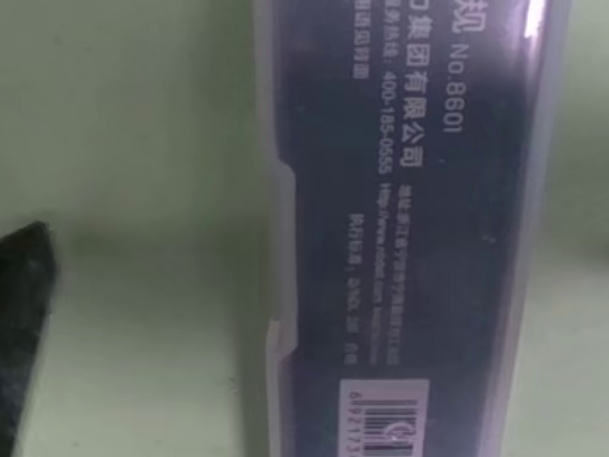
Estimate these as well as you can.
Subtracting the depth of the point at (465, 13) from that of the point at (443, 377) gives 0.024 meters.
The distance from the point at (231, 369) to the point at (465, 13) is 0.071 meters.
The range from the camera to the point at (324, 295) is 0.116 meters.
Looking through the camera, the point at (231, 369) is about 0.140 meters away.
